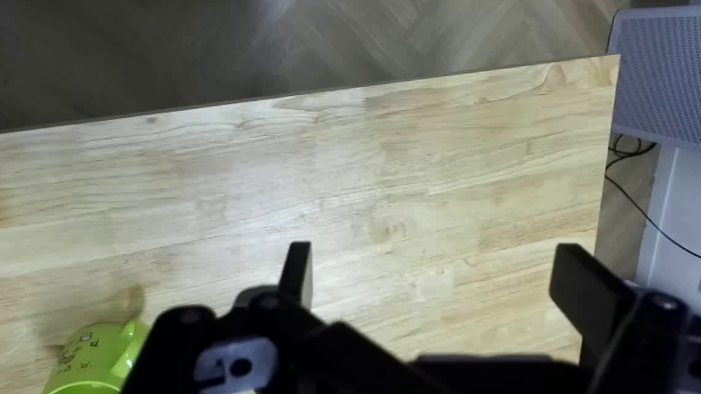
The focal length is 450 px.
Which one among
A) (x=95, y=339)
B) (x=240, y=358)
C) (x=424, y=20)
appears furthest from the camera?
(x=424, y=20)

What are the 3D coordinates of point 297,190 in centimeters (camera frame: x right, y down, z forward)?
(-5.9, -0.7, 50.4)

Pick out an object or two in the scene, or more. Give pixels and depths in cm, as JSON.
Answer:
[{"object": "mug", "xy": [89, 358], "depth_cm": 43.1}]

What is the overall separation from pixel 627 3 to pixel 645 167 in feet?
1.826

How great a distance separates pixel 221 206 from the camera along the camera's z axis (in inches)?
19.10

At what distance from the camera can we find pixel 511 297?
65.2cm

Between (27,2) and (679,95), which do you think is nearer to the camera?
(27,2)

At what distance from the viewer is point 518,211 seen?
60.4 centimetres

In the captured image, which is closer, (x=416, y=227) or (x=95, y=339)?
(x=95, y=339)

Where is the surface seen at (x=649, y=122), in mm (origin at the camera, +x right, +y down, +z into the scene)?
(880, -218, 1324)

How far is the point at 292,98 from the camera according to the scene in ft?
1.546

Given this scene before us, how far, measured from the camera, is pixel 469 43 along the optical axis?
4.162ft

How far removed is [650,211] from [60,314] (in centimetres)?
182.7

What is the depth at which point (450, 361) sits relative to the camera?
0.311 ft

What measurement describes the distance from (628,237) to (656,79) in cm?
62.9

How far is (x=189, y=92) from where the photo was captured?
1091 millimetres

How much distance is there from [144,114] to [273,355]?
0.390 meters

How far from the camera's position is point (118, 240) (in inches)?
18.32
